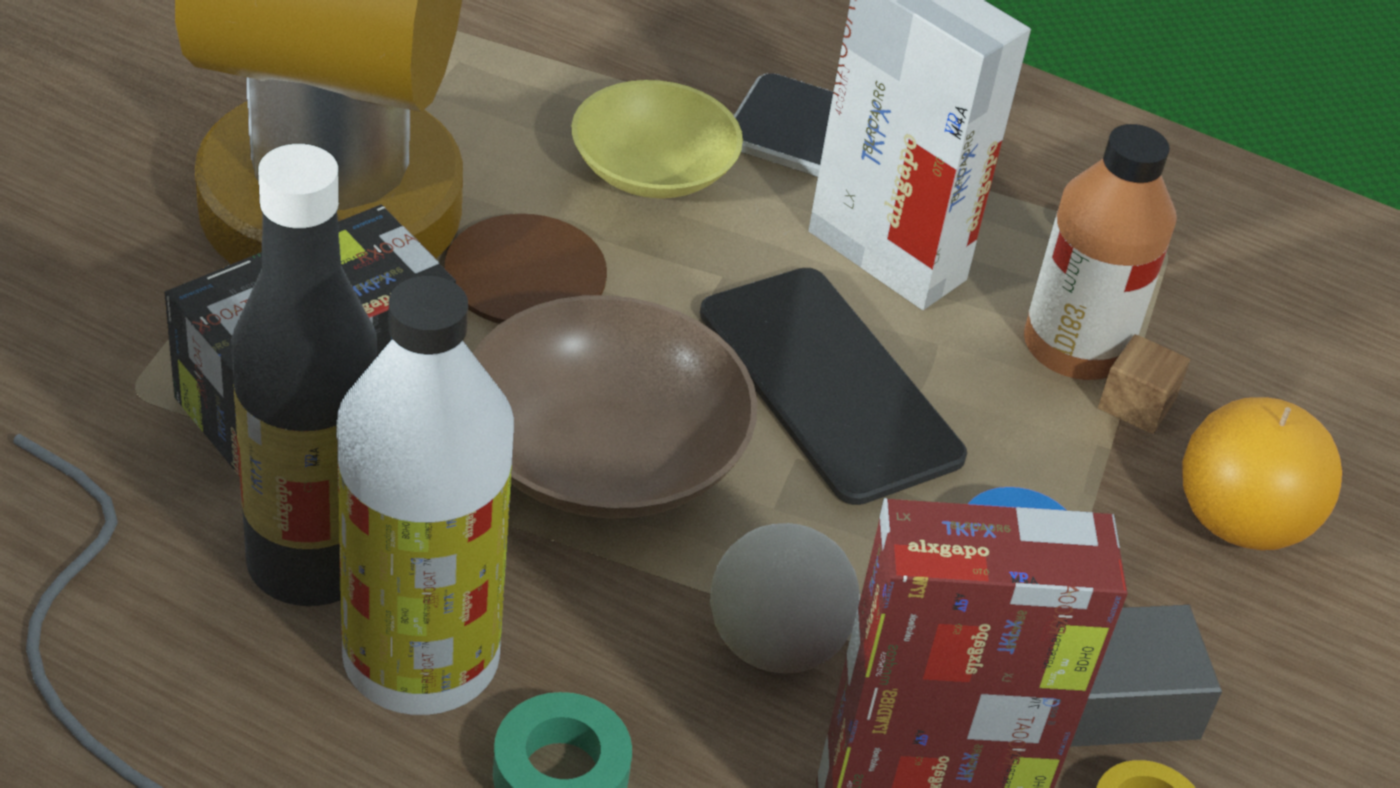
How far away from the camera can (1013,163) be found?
1.272 m

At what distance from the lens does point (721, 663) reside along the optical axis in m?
0.995

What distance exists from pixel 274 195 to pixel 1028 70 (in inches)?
24.59

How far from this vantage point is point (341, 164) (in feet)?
3.641

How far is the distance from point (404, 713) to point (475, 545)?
4.31 inches

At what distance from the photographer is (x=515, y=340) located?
3.564ft

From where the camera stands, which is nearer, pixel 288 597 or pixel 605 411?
pixel 288 597

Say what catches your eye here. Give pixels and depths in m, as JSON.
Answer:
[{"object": "block", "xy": [1143, 383], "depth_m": 1.108}]

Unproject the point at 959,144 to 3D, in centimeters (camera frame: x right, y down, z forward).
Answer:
(12.9, -12.4, 109.5)

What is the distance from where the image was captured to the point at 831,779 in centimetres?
90.9

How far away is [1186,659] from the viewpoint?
974 mm

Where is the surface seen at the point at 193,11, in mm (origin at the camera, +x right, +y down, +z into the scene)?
(-240, -181, 1040)

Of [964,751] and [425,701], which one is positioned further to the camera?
[425,701]

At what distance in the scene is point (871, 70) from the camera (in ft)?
3.656

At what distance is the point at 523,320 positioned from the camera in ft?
3.565

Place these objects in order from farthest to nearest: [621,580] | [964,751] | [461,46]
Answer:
[461,46]
[621,580]
[964,751]

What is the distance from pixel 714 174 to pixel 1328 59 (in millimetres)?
1439

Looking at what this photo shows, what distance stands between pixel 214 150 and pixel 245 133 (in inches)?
0.83
